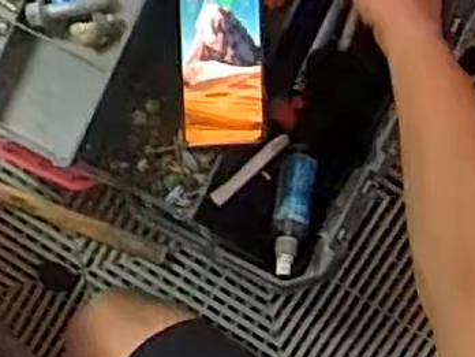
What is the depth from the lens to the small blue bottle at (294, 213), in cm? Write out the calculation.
Opposite edges: (301, 149), (283, 278)
Actual size parallel to the image plane ≈ 12.9 cm
Size in the image = √((301 − 283)² + (278 − 149)²) = 130 px
Focal length ≈ 770 px
Distance = focal length × actual size ÷ size in the image = 770 × 12.9 ÷ 130 = 76.4 cm
